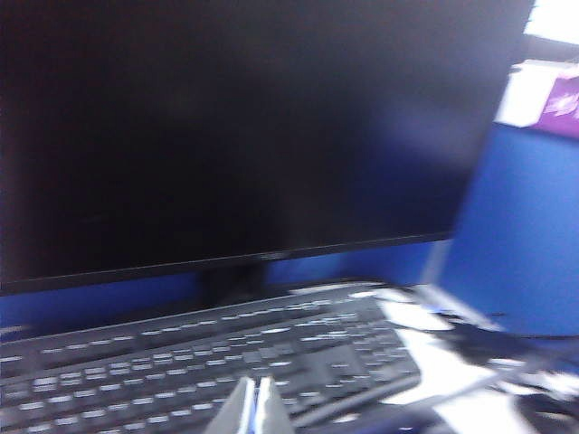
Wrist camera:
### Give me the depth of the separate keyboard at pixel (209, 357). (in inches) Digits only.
16.1

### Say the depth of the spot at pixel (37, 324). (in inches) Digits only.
18.6

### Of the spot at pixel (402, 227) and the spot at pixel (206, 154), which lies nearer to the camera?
spot at pixel (206, 154)

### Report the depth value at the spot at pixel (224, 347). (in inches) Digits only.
16.7

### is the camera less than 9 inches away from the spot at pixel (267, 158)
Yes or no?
no

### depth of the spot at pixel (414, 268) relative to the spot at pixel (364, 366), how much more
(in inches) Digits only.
15.1

